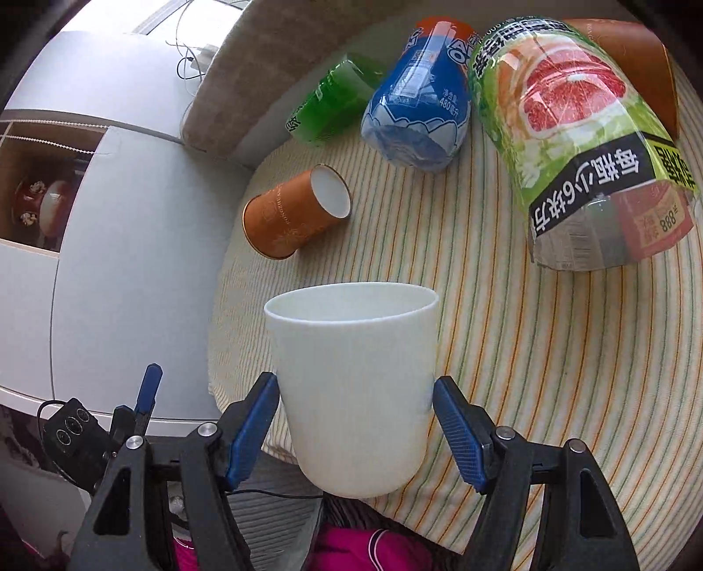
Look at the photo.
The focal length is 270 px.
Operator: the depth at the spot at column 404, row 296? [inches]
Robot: That's 5.1 inches.
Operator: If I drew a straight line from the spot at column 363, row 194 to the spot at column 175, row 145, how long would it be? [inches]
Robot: It's about 20.6 inches.
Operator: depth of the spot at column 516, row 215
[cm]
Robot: The depth is 12.3 centimetres.
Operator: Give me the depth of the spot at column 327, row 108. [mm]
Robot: The camera is 222 millimetres from the spot at column 327, row 108.
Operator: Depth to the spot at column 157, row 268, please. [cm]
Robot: The depth is 43.7 centimetres.
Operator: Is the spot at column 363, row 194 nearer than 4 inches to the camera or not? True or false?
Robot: False
